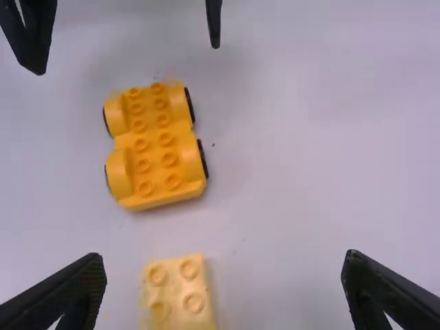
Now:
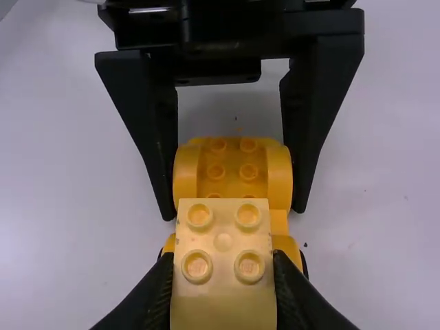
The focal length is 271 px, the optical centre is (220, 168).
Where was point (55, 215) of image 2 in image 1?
[31, 172]
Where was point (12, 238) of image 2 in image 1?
[0, 194]
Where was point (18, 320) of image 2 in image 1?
[21, 239]
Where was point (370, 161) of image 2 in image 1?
[255, 88]
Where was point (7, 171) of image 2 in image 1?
out of view
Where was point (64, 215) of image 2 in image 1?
[38, 170]
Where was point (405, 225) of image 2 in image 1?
[279, 122]
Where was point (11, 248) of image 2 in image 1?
[1, 200]
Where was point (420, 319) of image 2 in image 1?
[290, 170]
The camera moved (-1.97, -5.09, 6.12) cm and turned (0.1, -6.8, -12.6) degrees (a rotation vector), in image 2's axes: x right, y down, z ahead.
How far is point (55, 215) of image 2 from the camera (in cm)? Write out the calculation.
In image 1: (31, 172)
Lens distortion: small
Corrected for the turn = (31, 172) rotated by (-0.1, 6.8, 12.6) degrees = (78, 137)
Parallax in y = 137 − 215 = -78 px
Pixels from centre = 137 − 168 = -31 px
Depth = (focal length × move down − pixels from centre × move ahead) / parallax = (271 × (-5.09) − (-31) × 6.12) / (-78) = (-1379.39 − (-189.72)) / (-78) = -1189.67 / (-78) = 15.3 cm
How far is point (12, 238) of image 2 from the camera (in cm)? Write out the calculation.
In image 1: (0, 194)
Lens distortion: small
Corrected for the turn = (0, 194) rotated by (-0.1, 6.8, 12.6) degrees = (48, 151)
Parallax in y = 151 − 238 = -87 px
Pixels from centre = 151 − 168 = -17 px
Depth = (focal length × move down − pixels from centre × move ahead) / parallax = (271 × (-5.09) − (-17) × 6.12) / (-87) = (-1379.39 − (-104.04)) / (-87) = -1275.35 / (-87) = 14.7 cm
